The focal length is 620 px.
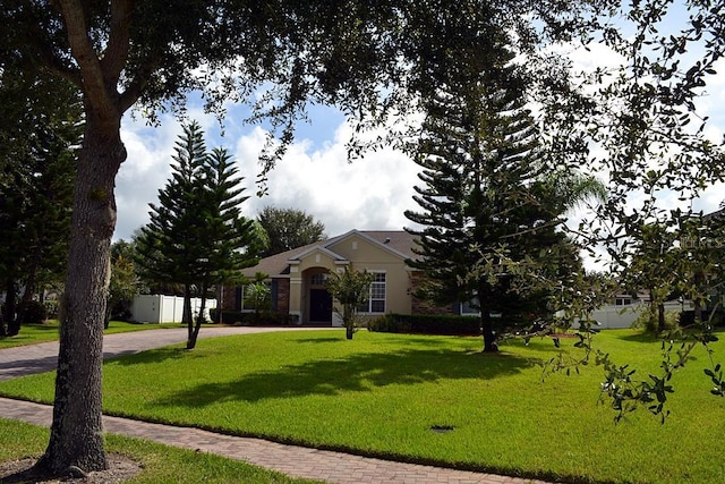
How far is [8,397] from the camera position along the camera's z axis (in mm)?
10727

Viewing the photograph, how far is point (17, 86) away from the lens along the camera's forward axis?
7906mm

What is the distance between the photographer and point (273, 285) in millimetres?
31062

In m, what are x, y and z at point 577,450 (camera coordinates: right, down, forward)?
(2.50, 2.43, 7.25)

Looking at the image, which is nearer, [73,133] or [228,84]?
[228,84]

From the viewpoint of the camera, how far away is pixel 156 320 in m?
33.1

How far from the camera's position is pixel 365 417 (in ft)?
29.6

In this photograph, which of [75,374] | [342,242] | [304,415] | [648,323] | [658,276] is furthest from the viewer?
[342,242]

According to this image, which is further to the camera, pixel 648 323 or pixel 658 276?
pixel 648 323

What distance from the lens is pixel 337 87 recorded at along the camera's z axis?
6.69 m

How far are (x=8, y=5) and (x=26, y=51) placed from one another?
1.62ft

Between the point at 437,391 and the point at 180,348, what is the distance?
930 cm

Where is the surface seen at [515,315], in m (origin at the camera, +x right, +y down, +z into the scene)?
(4.54, 2.18, 18.42)

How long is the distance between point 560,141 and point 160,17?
4.04 metres

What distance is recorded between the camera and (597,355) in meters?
2.66

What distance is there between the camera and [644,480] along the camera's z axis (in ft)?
20.1

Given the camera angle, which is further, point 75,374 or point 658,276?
point 75,374

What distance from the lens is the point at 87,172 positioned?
6.16 m

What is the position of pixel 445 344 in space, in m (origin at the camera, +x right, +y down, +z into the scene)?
(2.71, 3.31, 20.25)

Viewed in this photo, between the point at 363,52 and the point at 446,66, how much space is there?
2.98 feet

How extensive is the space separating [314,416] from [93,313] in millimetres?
4074

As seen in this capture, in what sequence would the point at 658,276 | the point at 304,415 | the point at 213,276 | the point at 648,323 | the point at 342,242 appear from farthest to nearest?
the point at 342,242 → the point at 648,323 → the point at 213,276 → the point at 304,415 → the point at 658,276

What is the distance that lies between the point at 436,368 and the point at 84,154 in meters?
9.63
